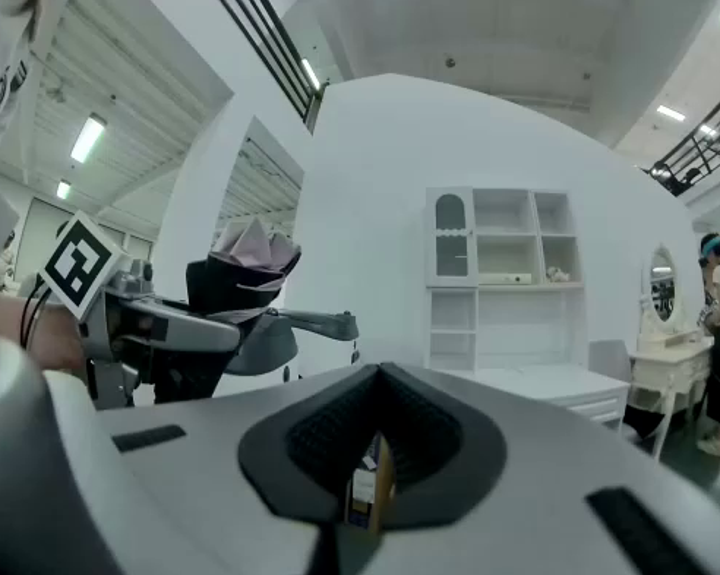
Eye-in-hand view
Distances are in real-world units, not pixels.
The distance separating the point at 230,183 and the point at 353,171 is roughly 1.91 m.
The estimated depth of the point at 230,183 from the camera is 2.53 m.
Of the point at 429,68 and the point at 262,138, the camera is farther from the point at 429,68.
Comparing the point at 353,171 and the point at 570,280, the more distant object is the point at 353,171.
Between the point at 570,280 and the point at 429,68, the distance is 4.30 m.
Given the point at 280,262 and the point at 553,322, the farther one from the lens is the point at 553,322.
